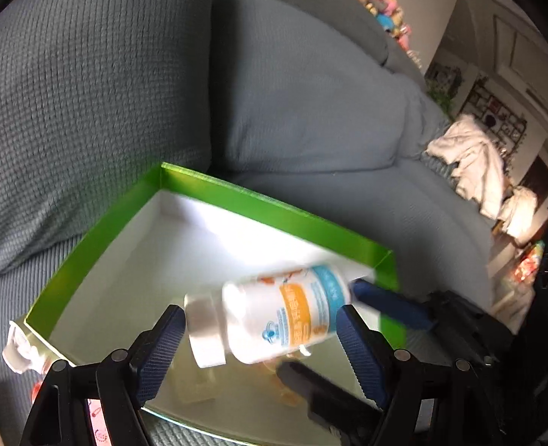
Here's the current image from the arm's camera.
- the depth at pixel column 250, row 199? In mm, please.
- 220 millimetres
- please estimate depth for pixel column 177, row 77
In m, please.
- 0.180 metres
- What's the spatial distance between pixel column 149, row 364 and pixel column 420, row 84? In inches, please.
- 54.0 inches
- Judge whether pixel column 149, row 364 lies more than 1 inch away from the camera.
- yep
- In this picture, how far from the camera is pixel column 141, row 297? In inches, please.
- 6.3 inches
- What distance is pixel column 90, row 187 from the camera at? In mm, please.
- 158 millimetres
